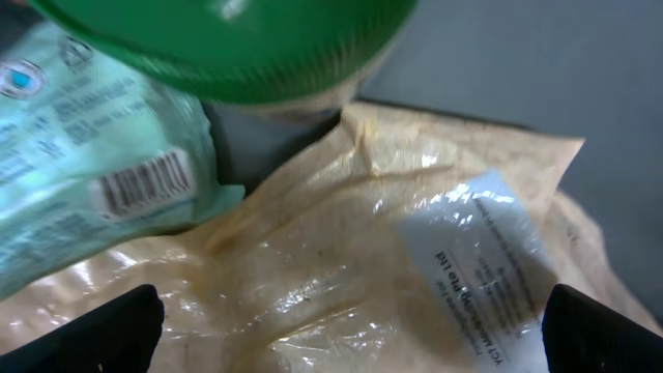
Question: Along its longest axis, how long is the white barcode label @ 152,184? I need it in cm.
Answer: Approximately 3.0 centimeters

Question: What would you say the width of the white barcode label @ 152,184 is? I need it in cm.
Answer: Approximately 1.5 centimeters

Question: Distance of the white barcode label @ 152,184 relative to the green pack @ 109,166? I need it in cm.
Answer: Approximately 1.4 centimeters

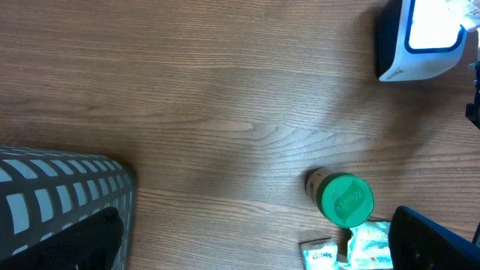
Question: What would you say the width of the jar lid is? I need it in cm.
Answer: Approximately 6.6 centimeters

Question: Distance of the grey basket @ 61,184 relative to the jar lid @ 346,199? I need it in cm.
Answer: Approximately 29.8 centimeters

